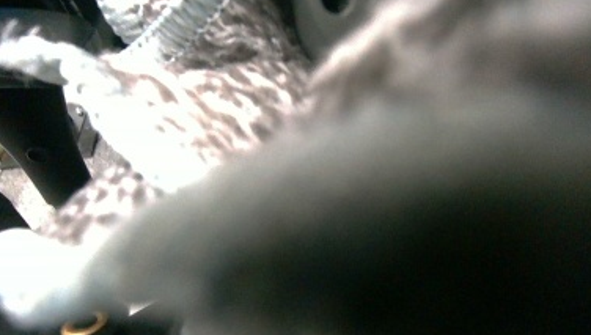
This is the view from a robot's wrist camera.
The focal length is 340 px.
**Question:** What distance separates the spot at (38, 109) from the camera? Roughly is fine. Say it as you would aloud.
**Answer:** three hundred sixty-five millimetres

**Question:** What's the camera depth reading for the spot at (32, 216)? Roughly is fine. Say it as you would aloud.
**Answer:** one thousand thirty-nine millimetres

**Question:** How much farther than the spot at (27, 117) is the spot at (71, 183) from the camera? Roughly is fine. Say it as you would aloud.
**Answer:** eighty-eight millimetres

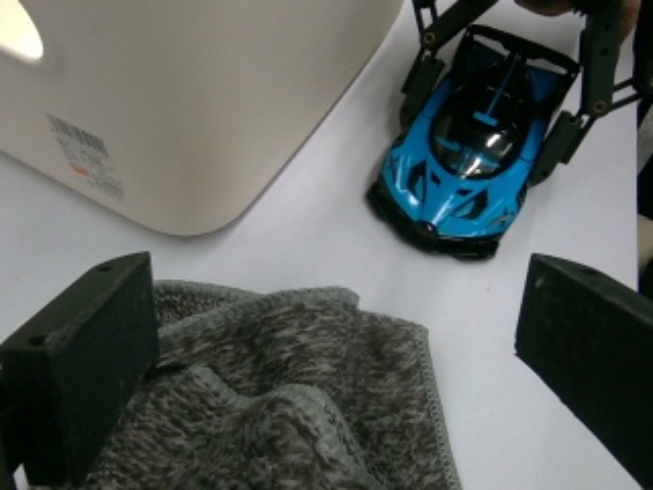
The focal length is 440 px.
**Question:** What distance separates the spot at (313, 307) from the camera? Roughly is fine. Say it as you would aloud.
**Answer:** one hundred forty-seven millimetres

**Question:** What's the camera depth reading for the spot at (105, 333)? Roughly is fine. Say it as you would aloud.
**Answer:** seventy-three millimetres

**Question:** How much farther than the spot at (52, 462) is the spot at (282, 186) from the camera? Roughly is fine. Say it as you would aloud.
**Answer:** one hundred sixty-five millimetres

